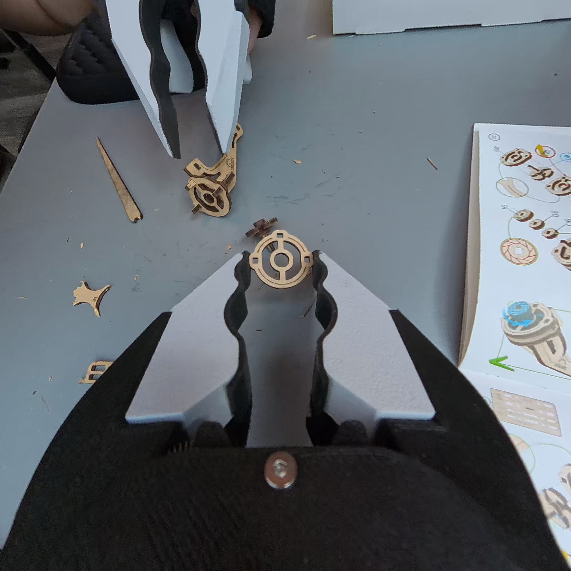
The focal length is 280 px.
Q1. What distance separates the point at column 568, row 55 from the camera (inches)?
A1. 7.0

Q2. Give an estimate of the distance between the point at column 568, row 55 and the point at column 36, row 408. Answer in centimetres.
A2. 40.3

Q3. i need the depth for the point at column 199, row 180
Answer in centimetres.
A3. 16.8

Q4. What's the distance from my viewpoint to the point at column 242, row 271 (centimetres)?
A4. 12.1

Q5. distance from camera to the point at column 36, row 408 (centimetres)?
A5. 16.6

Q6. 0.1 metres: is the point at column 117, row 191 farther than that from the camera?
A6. yes

